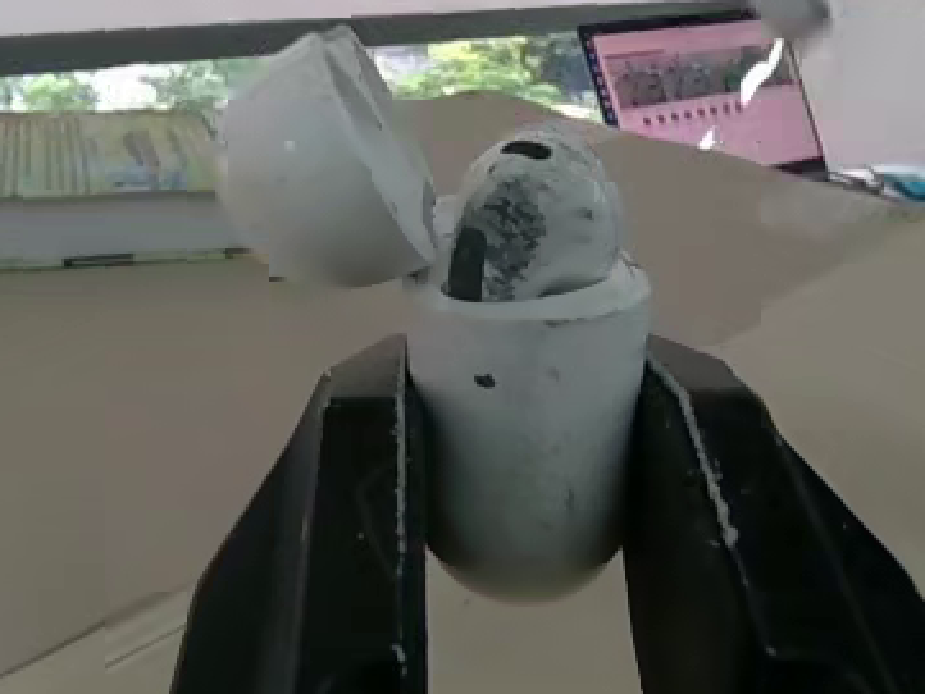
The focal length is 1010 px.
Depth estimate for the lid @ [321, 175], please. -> 7.8 centimeters
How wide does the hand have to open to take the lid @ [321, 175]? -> 1.6 centimeters
